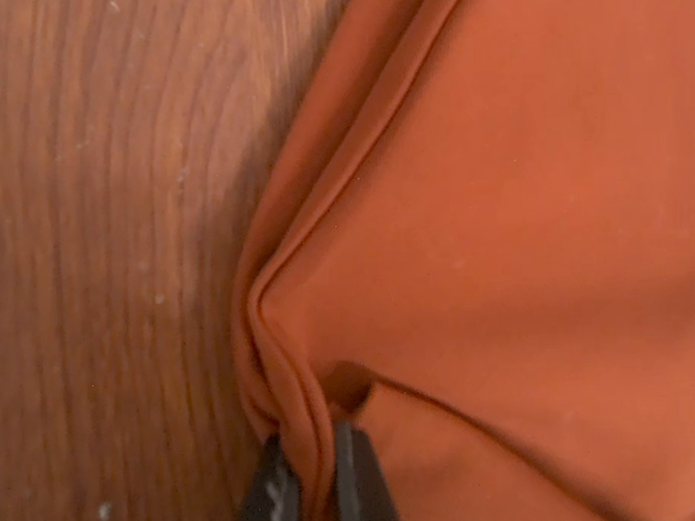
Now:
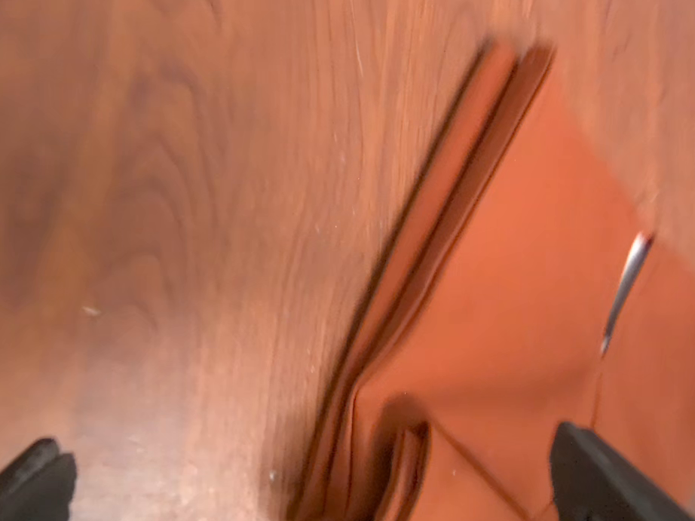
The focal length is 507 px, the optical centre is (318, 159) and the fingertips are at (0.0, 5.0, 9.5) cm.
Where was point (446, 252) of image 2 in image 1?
[453, 8]
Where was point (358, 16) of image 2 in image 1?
out of view
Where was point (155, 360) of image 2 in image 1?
out of view
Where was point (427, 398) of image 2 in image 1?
[422, 319]
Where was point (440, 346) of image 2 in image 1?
[452, 210]
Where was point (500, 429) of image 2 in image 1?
[587, 379]
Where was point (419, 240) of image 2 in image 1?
[398, 1]
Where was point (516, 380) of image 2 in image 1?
[624, 283]
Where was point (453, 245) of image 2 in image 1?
out of view
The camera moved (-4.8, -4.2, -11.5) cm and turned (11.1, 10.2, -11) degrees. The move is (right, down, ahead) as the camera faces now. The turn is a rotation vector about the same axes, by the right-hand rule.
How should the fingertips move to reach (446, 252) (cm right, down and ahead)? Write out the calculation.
Match in image 1: (453, 8)
Lens distortion: small, but non-square pixels can throw off triangulation
Depth by eye: about 22.4 cm
Right of the camera: about 5.7 cm
Down from the camera: about 3.8 cm
Offset = (right, down, depth) - fingertips = (5.7, 3.8, 22.4) - (0.0, 5.0, 9.5) = (5.7, -1.2, 12.9) cm
Between the fingers? no
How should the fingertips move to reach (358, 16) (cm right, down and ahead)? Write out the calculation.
Match in image 1: out of view, so can't triangulate
Depth by eye: about 22.2 cm
Right of the camera: about 1.7 cm
Down from the camera: about -5.9 cm
Offset = (right, down, depth) - fingertips = (1.7, -5.9, 22.2) - (0.0, 5.0, 9.5) = (1.7, -10.9, 12.7) cm
Between the fingers? no
